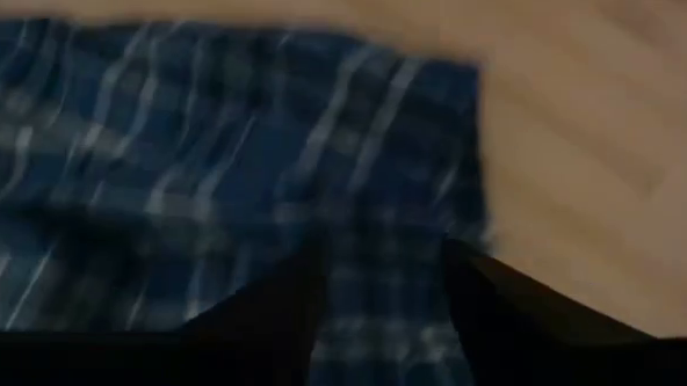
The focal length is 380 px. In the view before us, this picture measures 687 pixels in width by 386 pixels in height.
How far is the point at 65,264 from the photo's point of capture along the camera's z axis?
18.5cm

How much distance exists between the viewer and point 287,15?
0.169m

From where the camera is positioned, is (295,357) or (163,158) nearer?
(295,357)

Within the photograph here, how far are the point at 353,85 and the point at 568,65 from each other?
0.285 ft

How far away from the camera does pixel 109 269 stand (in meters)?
0.185

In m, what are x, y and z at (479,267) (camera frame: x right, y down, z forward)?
(0.031, 0.017, 0.084)

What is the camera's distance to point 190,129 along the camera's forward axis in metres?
0.186

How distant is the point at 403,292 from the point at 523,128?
0.085m

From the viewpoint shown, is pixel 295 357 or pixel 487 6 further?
pixel 487 6

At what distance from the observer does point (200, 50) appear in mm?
179

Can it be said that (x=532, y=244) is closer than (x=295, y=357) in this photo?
No

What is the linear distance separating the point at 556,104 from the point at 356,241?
0.099m

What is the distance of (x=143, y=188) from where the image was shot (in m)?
0.182

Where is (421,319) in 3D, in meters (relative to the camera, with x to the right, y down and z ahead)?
(0.035, 0.056, 0.165)

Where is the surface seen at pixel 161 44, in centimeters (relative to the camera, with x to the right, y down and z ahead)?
(-8.8, -7.2, 18.2)

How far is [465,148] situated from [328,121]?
0.061 m

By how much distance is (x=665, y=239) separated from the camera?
0.459ft

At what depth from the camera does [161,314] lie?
0.182 meters

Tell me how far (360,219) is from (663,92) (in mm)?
128

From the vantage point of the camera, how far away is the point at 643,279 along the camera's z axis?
0.142 metres

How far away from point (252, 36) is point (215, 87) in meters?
0.031
